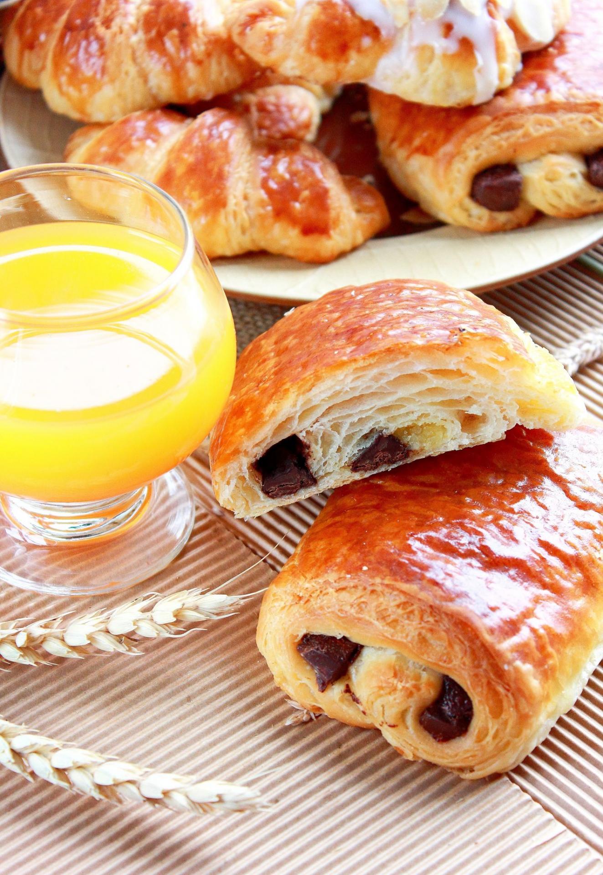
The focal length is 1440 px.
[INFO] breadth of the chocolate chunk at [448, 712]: 14 millimeters.
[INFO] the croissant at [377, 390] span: 86 millimeters.
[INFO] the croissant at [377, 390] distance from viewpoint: 359 millimeters.
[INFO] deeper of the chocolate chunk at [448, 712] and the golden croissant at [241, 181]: The golden croissant.
